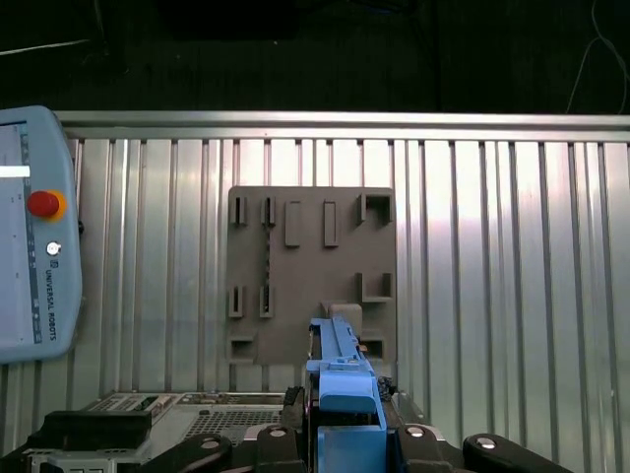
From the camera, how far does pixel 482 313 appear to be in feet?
1.60

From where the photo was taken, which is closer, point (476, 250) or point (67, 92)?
point (476, 250)

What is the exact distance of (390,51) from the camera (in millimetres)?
1332

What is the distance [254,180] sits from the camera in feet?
1.62

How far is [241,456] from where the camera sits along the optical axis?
0.337 ft

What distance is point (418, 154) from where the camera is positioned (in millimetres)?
505

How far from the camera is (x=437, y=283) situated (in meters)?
0.49

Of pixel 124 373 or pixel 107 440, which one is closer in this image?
pixel 107 440

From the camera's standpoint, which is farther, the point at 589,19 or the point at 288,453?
the point at 589,19

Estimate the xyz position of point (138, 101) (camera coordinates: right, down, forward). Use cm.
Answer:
(-59.8, -47.3, 130.6)

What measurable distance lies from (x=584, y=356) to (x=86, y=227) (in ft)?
2.13

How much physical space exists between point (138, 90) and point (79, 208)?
0.99 meters

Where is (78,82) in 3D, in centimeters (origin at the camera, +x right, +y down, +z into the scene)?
(-80.2, -53.7, 130.4)

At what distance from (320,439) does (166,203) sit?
0.43 m

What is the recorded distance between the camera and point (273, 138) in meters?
0.50

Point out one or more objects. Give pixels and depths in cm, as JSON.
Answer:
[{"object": "teach pendant", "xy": [30, 237], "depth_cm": 44.4}, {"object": "fixture", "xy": [310, 267], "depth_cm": 47.7}]

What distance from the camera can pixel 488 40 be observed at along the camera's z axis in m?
1.35

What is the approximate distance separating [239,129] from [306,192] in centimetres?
12.0
